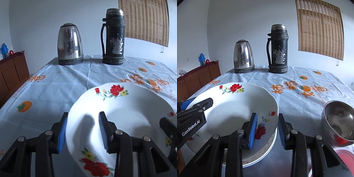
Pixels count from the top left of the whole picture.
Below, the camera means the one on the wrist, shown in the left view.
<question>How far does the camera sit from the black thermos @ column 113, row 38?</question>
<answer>17.5 inches.</answer>
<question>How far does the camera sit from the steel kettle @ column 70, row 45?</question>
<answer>19.3 inches.</answer>
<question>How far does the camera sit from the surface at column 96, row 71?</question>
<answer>17.3 inches.</answer>
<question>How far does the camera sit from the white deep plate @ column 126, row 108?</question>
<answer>6.3 inches.</answer>
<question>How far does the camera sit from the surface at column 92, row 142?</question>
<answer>4.3 inches.</answer>
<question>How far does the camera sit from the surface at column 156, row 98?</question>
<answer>5.9 inches.</answer>
